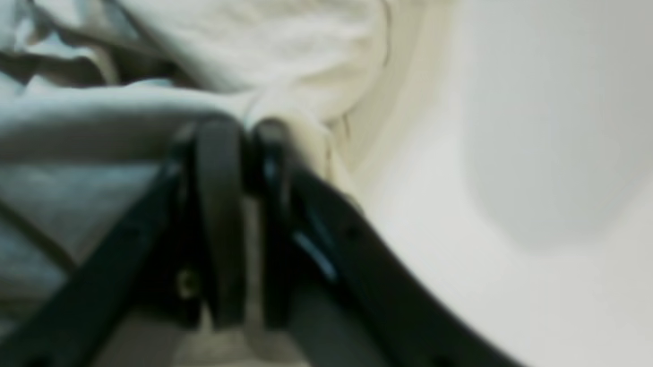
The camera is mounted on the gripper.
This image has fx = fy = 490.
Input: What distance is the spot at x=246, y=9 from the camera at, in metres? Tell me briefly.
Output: The depth is 0.173m.
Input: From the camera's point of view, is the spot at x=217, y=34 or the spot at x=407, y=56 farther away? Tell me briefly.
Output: It's the spot at x=407, y=56.
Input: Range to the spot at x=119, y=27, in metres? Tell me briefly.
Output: Approximately 0.179m.
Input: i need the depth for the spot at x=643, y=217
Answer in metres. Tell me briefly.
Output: Roughly 0.238m from the viewpoint.
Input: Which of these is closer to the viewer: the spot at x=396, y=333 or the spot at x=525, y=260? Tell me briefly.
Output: the spot at x=396, y=333
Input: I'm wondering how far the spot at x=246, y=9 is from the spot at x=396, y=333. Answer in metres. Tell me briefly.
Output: Around 0.141m, point to point.
